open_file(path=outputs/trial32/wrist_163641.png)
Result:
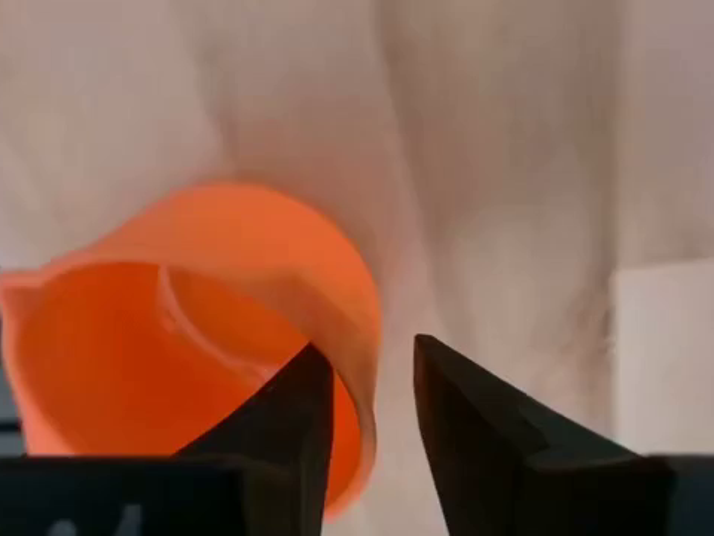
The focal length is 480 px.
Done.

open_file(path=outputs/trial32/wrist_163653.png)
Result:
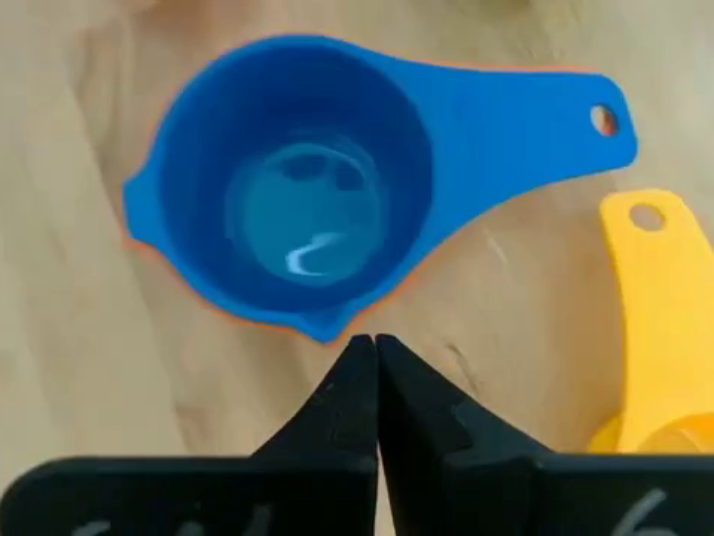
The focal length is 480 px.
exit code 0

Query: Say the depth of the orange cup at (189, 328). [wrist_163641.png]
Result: It's roughly 0.151m from the lens.
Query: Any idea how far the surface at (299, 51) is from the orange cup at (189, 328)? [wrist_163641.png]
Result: Just about 0.089m.
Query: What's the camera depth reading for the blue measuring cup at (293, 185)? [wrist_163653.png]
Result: It's 0.176m away.
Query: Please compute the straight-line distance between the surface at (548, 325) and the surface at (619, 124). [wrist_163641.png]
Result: Around 0.057m, point to point.
